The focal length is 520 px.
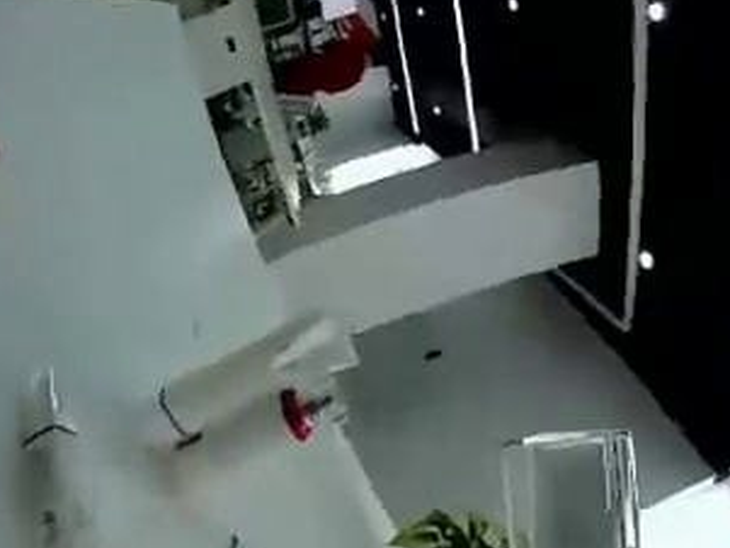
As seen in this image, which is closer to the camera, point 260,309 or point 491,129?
point 260,309

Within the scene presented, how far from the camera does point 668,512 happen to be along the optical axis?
7.392 ft

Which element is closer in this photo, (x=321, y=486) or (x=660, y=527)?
(x=321, y=486)

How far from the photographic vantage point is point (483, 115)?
4.858 m

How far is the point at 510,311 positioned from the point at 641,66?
2.139 metres

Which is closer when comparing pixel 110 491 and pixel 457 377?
pixel 110 491

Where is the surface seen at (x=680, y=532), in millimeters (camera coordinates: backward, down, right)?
(-2130, 1375, 1683)

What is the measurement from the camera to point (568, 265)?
12.876 feet

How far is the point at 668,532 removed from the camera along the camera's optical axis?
216.2 cm

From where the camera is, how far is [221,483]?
0.485 metres

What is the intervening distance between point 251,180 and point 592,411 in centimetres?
355.1

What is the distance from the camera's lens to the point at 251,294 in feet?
3.238

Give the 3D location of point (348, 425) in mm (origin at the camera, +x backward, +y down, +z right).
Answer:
(-3357, 996, -132)

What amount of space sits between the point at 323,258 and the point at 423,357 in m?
1.234

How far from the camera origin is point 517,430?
298.2cm

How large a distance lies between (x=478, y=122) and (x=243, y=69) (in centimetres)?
331.0

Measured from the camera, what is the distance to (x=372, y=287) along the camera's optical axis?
10.060 feet

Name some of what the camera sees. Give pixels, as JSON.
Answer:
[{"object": "tube", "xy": [59, 503]}]
